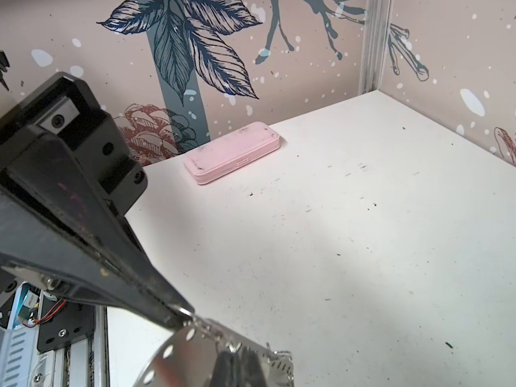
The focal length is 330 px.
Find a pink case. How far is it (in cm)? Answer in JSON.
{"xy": [254, 141], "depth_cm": 68.9}
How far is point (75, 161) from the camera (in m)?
0.124
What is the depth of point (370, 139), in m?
0.691
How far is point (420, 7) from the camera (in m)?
0.705
